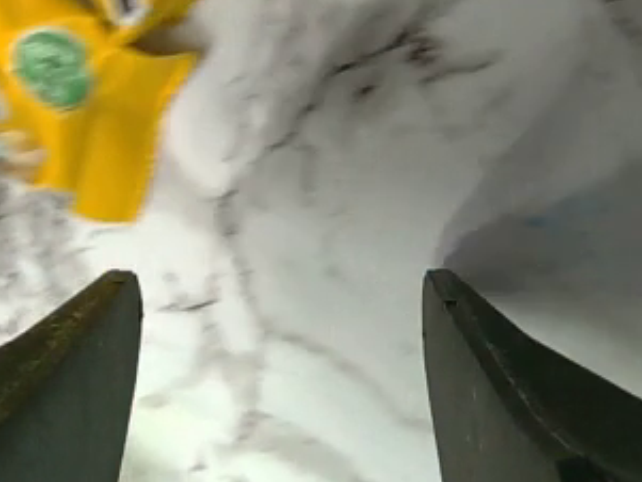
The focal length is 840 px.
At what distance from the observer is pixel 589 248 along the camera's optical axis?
130mm

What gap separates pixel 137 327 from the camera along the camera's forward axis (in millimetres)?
151

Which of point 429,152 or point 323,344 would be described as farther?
point 323,344

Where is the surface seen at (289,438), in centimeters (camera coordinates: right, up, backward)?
(-0.9, -5.2, -22.8)

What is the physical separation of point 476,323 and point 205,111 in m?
0.068

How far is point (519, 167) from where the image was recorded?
127 millimetres

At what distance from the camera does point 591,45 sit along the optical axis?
10.7 cm

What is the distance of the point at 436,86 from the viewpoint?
12.5 cm

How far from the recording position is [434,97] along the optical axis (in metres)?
0.126

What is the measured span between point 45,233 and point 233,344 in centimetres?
6.1

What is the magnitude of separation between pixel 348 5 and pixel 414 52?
0.012 metres

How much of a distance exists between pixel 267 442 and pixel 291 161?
4.36 inches

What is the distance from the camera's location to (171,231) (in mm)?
191

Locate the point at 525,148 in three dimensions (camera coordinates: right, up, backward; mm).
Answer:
(30, 14, -123)

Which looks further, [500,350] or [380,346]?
[380,346]

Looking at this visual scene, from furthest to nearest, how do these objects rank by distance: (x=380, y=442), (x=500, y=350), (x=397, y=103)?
(x=380, y=442), (x=397, y=103), (x=500, y=350)

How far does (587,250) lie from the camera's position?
13.1 centimetres

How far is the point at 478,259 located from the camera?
14.4 centimetres

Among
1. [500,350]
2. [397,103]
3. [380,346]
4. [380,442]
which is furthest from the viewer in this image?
[380,442]

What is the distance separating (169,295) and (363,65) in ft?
0.333

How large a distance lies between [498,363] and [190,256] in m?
0.106

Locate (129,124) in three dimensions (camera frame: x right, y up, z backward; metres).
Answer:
(-0.037, 0.022, -0.159)

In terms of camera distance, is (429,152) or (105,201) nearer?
(429,152)
